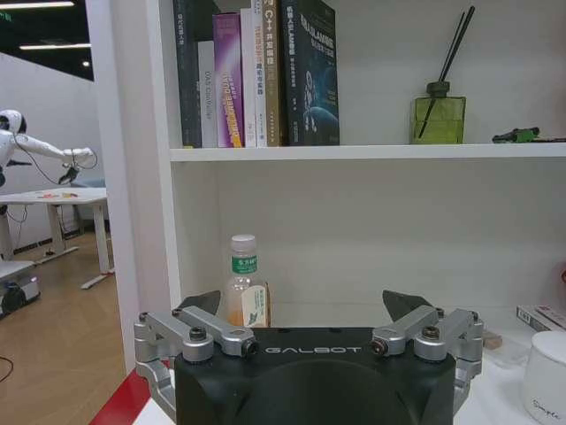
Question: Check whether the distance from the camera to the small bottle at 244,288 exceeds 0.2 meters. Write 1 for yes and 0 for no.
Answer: 1

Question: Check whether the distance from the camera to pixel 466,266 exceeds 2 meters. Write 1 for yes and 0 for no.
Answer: 0

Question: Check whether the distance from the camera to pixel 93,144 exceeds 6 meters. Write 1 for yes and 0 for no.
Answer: 0

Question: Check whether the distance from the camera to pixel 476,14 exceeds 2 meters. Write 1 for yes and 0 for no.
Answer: 0

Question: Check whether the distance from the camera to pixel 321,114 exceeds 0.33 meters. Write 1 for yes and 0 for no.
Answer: 1

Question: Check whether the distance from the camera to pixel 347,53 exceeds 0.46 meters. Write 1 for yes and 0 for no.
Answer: 1

